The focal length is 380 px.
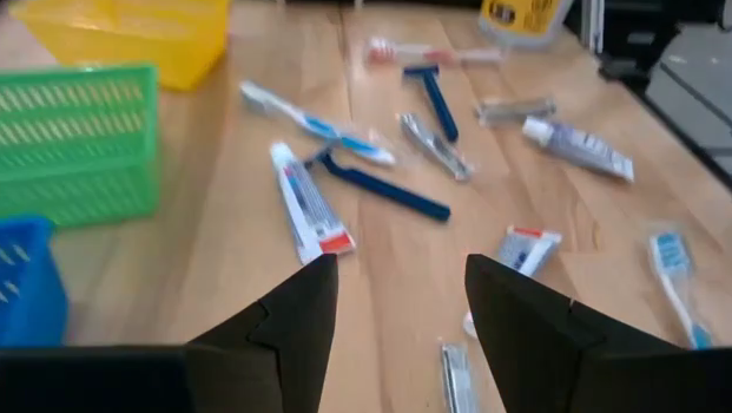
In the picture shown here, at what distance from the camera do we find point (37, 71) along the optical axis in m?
0.266

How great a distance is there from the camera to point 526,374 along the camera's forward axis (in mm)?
73

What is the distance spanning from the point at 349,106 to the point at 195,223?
183 mm

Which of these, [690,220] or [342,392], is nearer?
[342,392]

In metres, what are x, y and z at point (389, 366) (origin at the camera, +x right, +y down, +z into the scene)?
(0.013, 0.088, 0.208)

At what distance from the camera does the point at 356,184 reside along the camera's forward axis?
297 mm

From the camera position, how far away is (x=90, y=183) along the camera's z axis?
0.729 feet

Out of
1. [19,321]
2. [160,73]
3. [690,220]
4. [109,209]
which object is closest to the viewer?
[19,321]

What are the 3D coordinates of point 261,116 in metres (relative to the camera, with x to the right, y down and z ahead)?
(-0.095, -0.081, 0.346)

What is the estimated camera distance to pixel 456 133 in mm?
344

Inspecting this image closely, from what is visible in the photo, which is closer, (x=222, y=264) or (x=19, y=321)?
(x=19, y=321)

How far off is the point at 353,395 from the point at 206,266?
11.9 cm

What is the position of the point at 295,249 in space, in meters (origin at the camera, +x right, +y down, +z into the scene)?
(-0.047, 0.028, 0.253)

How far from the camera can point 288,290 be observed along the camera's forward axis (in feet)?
0.269

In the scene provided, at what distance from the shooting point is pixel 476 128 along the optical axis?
0.365 m

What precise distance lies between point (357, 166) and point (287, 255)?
10.0 cm

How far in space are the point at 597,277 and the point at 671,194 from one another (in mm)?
140

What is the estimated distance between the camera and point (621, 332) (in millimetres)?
61

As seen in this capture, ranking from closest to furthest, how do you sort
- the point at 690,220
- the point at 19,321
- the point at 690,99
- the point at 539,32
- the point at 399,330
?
the point at 19,321, the point at 399,330, the point at 690,220, the point at 539,32, the point at 690,99

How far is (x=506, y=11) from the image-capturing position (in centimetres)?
47.0

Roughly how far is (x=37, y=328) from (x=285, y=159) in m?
0.168

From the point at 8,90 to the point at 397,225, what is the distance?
11.28 inches

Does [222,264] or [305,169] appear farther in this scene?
[305,169]
